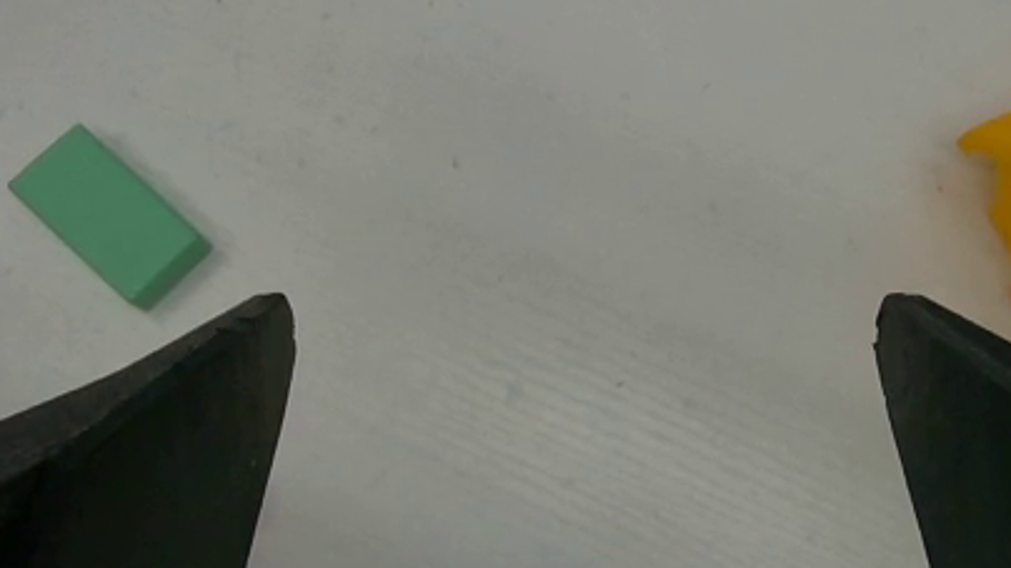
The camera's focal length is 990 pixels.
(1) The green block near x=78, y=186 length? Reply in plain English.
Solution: Probably 60 millimeters.
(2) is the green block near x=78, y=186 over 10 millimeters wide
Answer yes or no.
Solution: Yes
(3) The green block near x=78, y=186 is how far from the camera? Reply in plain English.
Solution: I'd say 306 millimeters.
